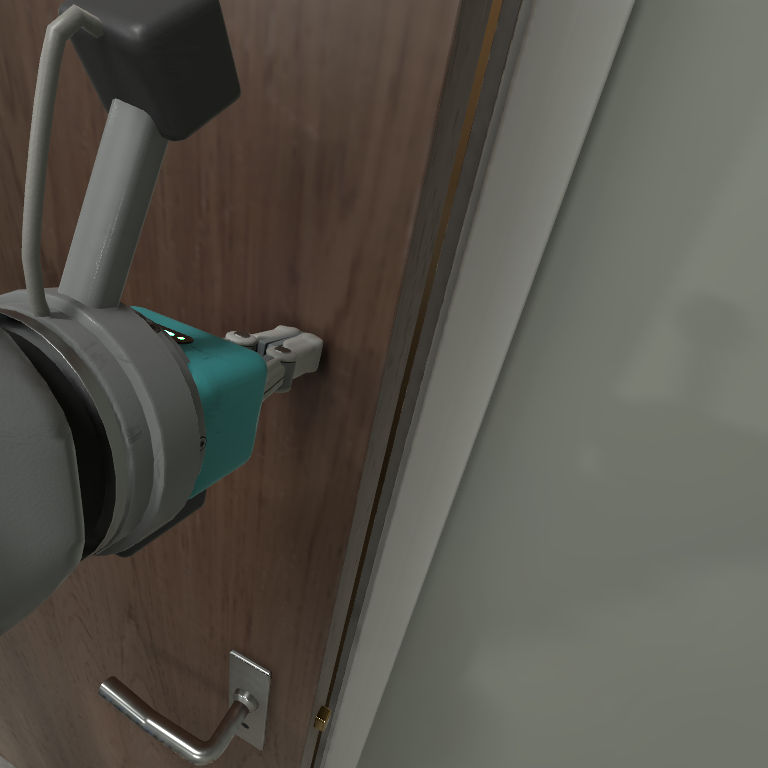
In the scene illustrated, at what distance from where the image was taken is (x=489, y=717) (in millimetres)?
636

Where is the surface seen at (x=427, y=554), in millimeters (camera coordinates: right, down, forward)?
(44, 173, 483)

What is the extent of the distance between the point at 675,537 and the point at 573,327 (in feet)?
0.755

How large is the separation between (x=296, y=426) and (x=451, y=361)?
154mm

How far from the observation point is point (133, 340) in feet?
0.357

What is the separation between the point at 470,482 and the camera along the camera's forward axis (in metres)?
0.444

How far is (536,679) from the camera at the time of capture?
0.574 meters

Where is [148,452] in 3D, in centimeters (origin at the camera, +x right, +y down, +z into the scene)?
(-5.3, 1.5, 10.8)

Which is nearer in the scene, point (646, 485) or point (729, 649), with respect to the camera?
point (646, 485)

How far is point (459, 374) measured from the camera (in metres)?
0.375

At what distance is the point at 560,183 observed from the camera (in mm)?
294

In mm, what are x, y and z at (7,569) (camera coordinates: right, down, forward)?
(-69, 34, 87)

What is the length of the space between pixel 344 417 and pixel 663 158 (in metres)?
0.248

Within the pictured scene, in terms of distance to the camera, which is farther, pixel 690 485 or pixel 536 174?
pixel 690 485

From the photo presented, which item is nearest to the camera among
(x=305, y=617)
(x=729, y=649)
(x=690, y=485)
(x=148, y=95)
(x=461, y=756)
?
(x=148, y=95)

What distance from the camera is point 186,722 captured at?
0.539 meters

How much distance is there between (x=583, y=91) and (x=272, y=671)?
47.8 cm

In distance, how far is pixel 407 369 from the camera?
184.5 cm

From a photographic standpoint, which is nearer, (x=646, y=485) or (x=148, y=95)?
(x=148, y=95)

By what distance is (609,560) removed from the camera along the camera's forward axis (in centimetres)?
45.7

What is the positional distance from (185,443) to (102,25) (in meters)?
0.086

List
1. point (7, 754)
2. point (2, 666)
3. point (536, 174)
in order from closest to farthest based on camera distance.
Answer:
point (536, 174), point (2, 666), point (7, 754)

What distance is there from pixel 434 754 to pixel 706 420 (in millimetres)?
658
